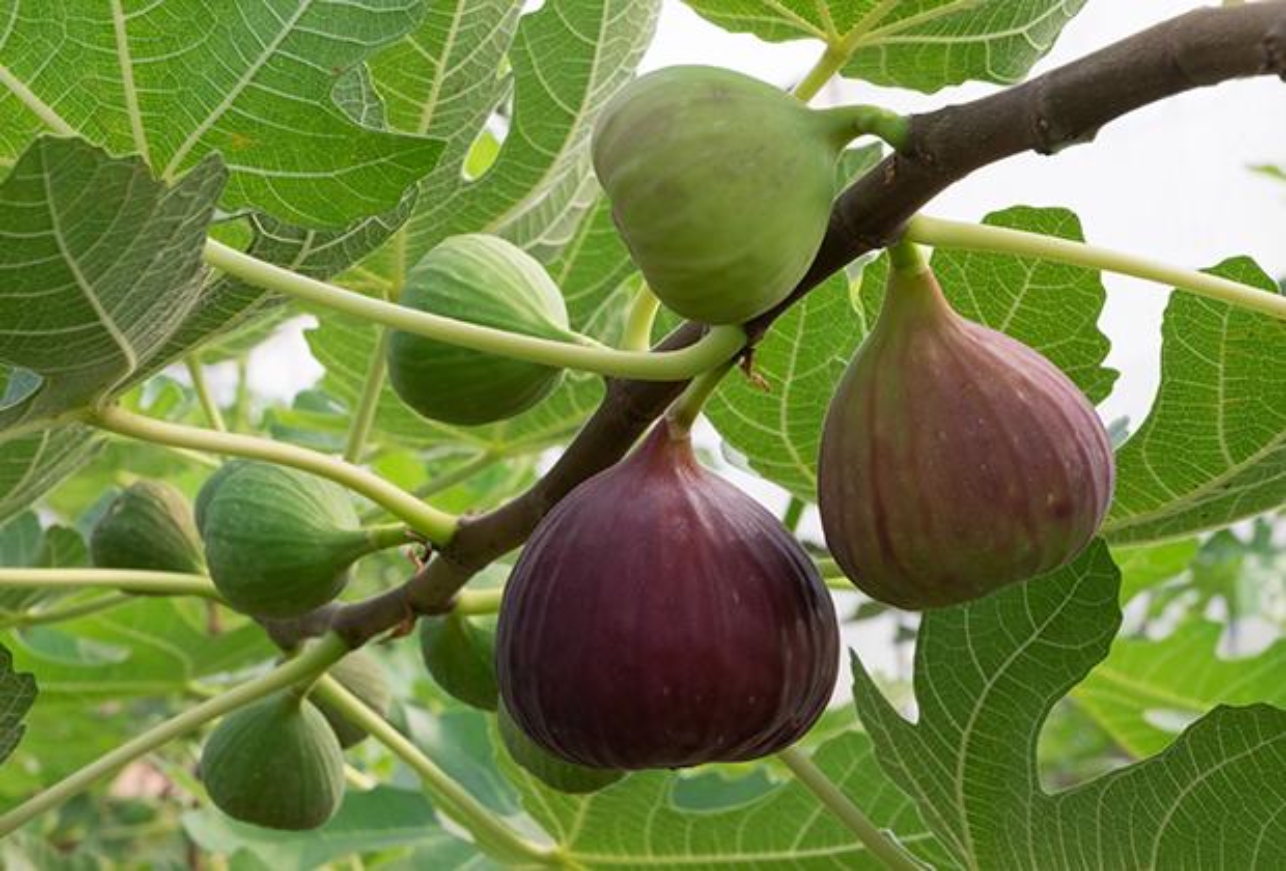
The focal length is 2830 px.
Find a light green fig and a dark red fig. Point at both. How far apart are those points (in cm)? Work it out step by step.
Light green fig: at (718, 187), depth ≈ 43.9 cm
Dark red fig: at (955, 455), depth ≈ 46.4 cm
Offset in the image plane ≈ 5.7 cm
Depth offset = 46.4 - 43.9 = 2.5 cm
Total distance = √(offset in the image plane² + depth offset²) = √(5.7² + 2.5²) = 6.2 cm
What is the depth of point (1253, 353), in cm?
56.1
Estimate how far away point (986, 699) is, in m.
0.578
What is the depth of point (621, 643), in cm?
47.3
